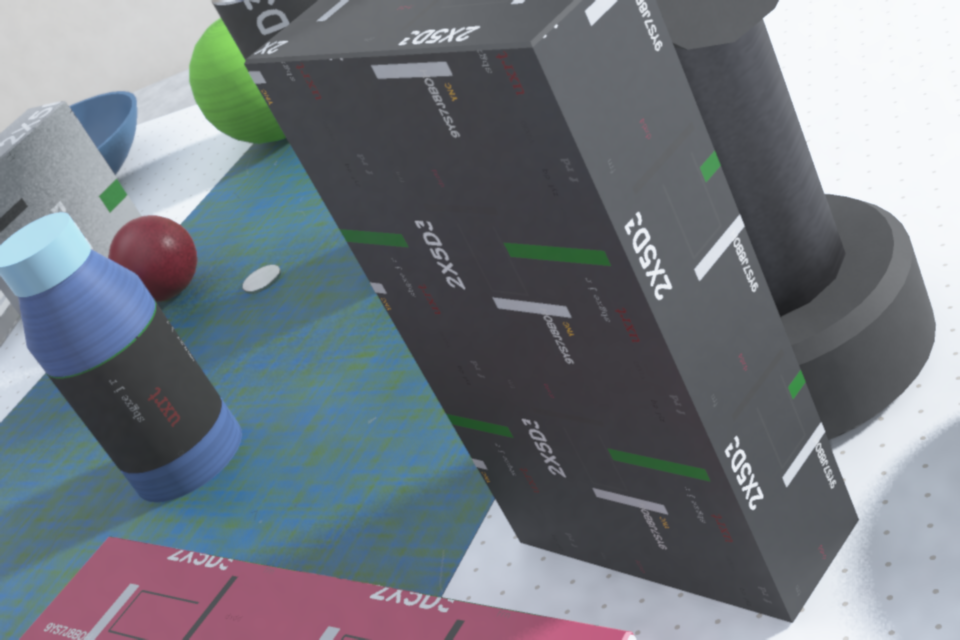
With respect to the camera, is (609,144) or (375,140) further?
(375,140)

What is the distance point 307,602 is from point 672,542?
9.7 centimetres

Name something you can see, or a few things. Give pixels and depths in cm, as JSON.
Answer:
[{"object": "ball", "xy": [156, 254], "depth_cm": 61.9}, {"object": "coin", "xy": [261, 279], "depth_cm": 61.5}]

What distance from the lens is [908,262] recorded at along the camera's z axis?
0.380m

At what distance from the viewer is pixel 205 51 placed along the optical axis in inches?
27.90

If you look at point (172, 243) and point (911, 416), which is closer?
point (911, 416)

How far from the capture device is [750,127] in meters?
0.351

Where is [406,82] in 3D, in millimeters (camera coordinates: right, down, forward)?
(-15, -49, 288)

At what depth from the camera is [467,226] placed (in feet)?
1.018

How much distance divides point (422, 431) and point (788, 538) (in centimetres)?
16.8

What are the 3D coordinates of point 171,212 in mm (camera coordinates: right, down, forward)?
(-162, -56, 731)

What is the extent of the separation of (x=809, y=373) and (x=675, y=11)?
10.8cm

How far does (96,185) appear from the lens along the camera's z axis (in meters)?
0.676

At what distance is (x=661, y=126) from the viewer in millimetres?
285

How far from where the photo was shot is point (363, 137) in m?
0.312

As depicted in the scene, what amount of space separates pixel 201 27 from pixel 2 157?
331.6cm

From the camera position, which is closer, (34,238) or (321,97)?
(321,97)

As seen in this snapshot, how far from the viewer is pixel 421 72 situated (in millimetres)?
283
